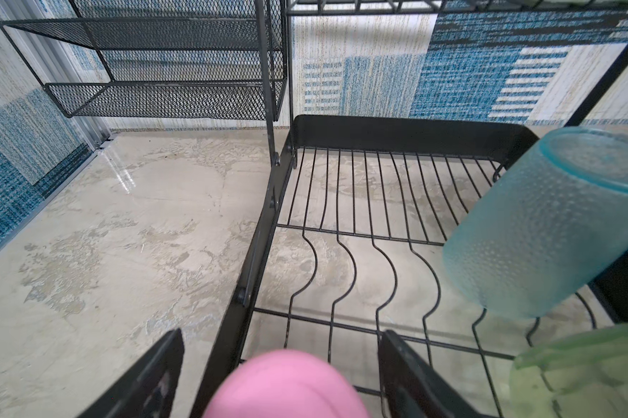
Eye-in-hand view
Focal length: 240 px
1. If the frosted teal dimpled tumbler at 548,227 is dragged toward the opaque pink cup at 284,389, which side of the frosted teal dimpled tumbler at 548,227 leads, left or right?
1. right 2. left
2
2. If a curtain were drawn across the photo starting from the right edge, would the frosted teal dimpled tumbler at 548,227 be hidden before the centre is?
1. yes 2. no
1
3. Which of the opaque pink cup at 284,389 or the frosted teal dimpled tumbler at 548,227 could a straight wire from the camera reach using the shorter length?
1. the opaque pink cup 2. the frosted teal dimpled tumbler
1
